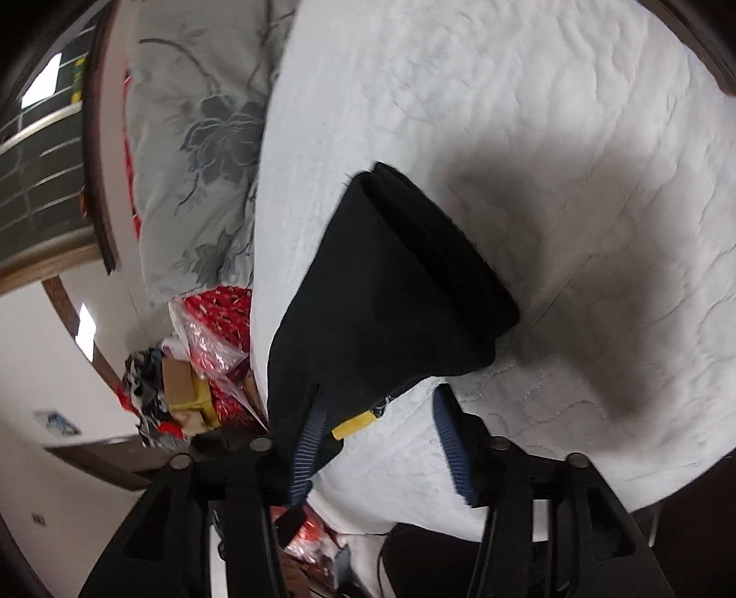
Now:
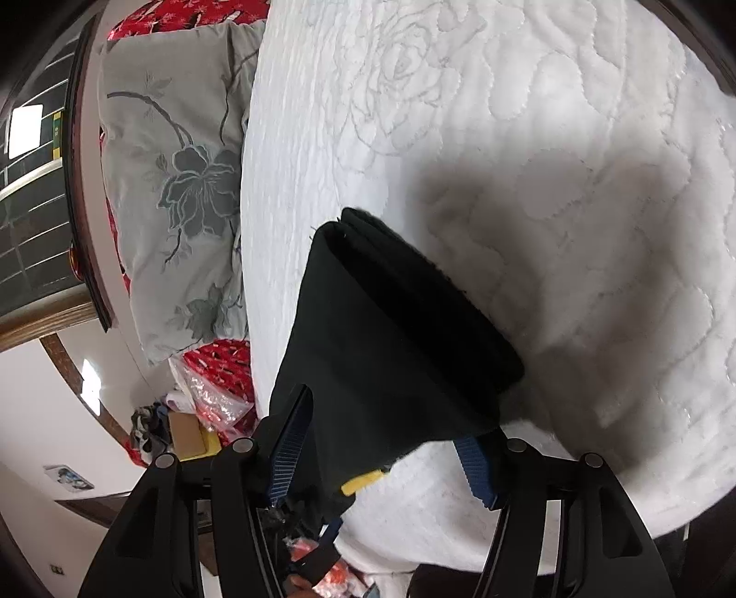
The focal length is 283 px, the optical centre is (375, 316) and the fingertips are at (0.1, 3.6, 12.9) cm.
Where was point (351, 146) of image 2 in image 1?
[387, 109]
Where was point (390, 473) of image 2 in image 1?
[382, 417]
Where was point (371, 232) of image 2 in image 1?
[399, 185]
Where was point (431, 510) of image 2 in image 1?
[416, 459]
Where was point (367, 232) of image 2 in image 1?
[396, 184]
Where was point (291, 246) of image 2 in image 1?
[312, 196]
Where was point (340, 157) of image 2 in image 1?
[375, 117]
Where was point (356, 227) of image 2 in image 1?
[386, 179]
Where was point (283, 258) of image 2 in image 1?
[302, 206]
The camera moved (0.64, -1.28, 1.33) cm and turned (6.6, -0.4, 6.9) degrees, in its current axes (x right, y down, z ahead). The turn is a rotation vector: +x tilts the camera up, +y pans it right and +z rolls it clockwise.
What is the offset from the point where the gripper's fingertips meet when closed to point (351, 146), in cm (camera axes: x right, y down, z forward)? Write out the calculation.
In image 1: (387, 109)
Lens distortion: large, but it has little effect on this depth
Corrected for the turn = (387, 109) rotated by (-6.6, 0.4, -6.9) degrees = (367, 155)
Disparity in x = 367 − 351 = 16 px
Pixels from centre = 367 − 375 = -8 px
Depth = (focal length × move right − pixels from centre × move ahead) ÷ disparity = (283 × 0.64 − (-8) × 1.33) ÷ 16 = (181.12 − (-10.64)) ÷ 16 = 191.76 ÷ 16 = 12.0 cm
Right of the camera ≈ -1.1 cm
Down from the camera ≈ -8.3 cm
From the fingertips = (right, down, depth) − fingertips = (-1.1, -8.3, 12.0) − (0.1, 3.6, 12.9) = (-1.2, -11.9, -0.9) cm
If I closed now, would that point be between the fingertips? no
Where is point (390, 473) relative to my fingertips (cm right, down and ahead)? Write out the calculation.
In image 1: (382, 417)
Lens distortion: too large to triangulate
Estimated depth ≈ 17.1 cm
Right of the camera ≈ 1.0 cm
Down from the camera ≈ 10.7 cm
From the fingertips = (right, down, depth) − fingertips = (1.0, 10.7, 17.1) − (0.1, 3.6, 12.9) = (0.9, 7.1, 4.2) cm
If I closed now, would that point be between the fingertips? no
